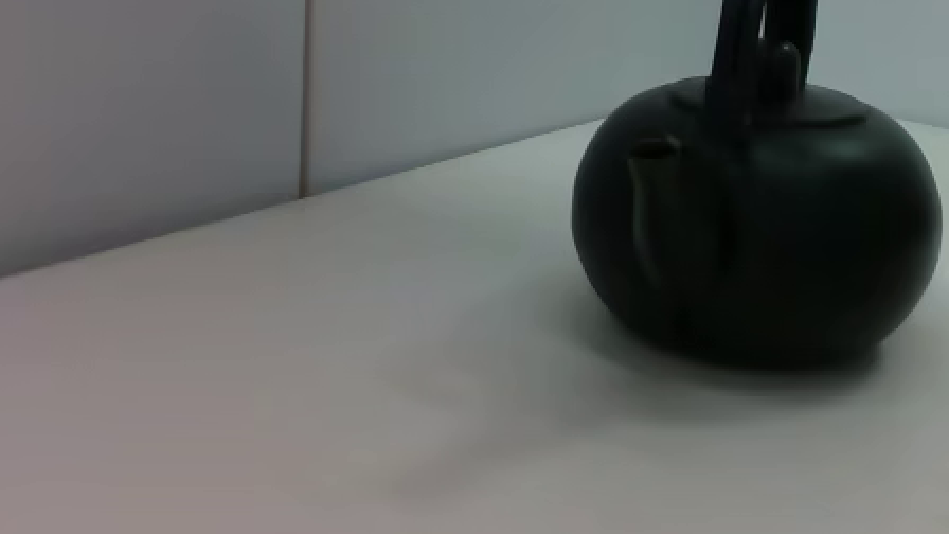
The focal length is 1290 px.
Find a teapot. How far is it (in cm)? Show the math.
Location: (757, 229)
Endpoints: (661, 84), (929, 277)
Size in pixels = sqrt((929 - 661)**2 + (277 - 84)**2) = 330 px
Actual size ~ 11.7 cm
Distance from the camera = focal length * actual size / size in pixels = 1290 * 11.7 / 330 = 45.7 cm
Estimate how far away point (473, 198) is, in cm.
62.1
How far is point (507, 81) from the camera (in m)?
0.71
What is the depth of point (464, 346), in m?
0.45
